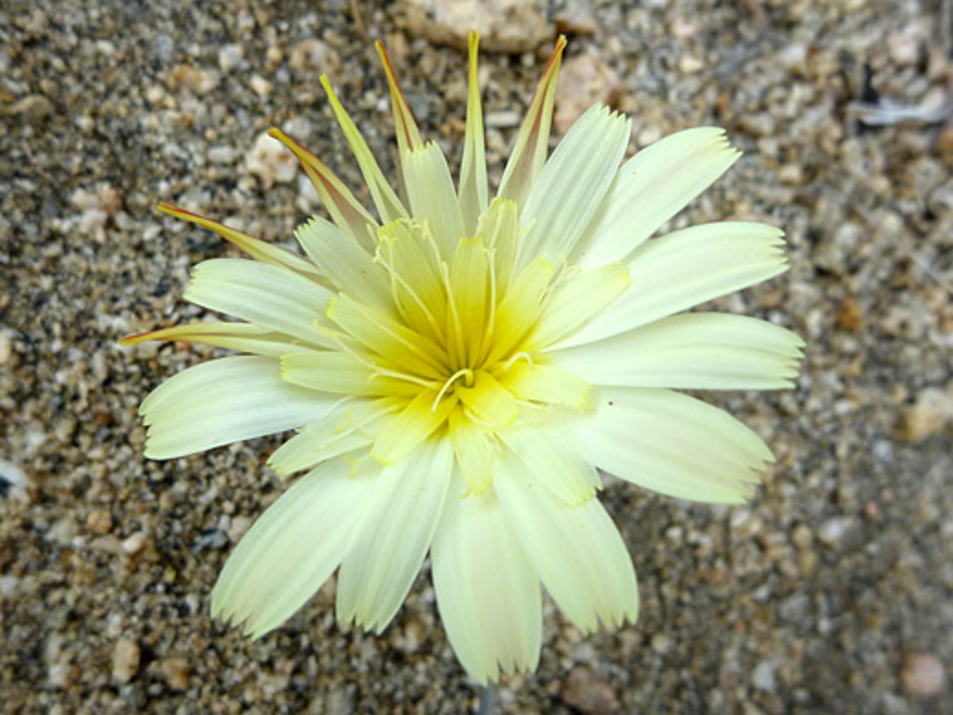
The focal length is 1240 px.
What is the depth value of the stamen at x=455, y=319? No need to be exact. Use a full sentence.
In this image, the depth of the stamen at x=455, y=319 is roughly 7 cm.

Which is farther from the spot the photo was taken from, the pebble at x=583, y=88 or the white petal at x=690, y=354? Use a full sentence.
Out of the pebble at x=583, y=88 and the white petal at x=690, y=354, the one further from the camera is the pebble.

Can the hand, opened 4 cm, get around the yellow center of flower? Yes or no?
yes

Say how far the pebble at x=583, y=88 is from the stamen at x=455, y=319. No need to be exact. Use a full sentence.
The distance from the pebble at x=583, y=88 to the stamen at x=455, y=319 is 3 cm.

Tell me the distance between the camera and the yellow center of flower. No need to be exact. Use a full sentence.
The estimated depth of the yellow center of flower from the camera is 7 cm.

